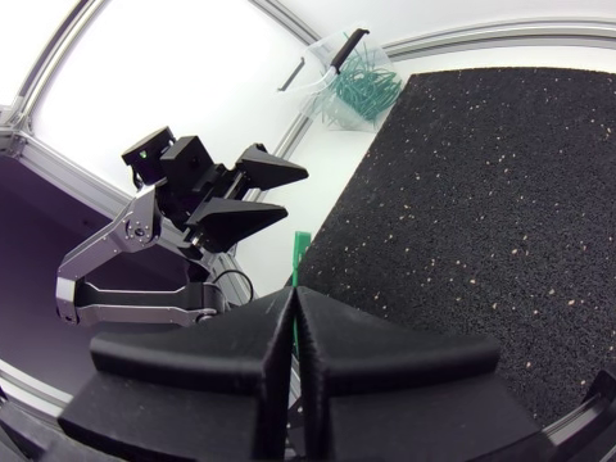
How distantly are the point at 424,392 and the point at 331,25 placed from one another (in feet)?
2.955

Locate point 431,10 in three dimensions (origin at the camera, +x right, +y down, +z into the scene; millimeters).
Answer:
(273, -467, 452)

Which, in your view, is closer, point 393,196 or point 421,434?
point 421,434

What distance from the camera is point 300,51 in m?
0.794

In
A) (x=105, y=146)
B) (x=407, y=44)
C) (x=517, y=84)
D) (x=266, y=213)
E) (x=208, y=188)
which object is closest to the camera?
(x=266, y=213)

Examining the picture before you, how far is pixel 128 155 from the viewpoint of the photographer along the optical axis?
0.285 m

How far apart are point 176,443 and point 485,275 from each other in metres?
0.330

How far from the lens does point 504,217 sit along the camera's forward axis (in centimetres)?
28.6

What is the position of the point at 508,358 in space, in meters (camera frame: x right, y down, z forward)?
(0.198, 0.128, 0.217)

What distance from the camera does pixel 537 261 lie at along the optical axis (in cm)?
23.6

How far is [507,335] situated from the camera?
23.0cm

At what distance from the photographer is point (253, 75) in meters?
0.758

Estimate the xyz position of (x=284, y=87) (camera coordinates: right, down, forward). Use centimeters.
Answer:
(-5.9, -36.4, 67.9)

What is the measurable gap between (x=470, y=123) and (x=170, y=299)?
0.578 metres

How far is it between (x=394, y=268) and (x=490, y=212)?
0.490 ft

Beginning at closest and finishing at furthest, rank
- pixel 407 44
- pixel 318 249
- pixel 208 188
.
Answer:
pixel 208 188 → pixel 318 249 → pixel 407 44

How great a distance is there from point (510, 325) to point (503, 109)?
0.302m

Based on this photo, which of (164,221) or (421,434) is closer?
(421,434)

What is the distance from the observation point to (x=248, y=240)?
804 mm

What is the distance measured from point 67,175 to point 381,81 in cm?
81.3

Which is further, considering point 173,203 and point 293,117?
point 293,117

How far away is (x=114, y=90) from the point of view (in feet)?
1.952

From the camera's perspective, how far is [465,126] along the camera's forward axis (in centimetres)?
38.3
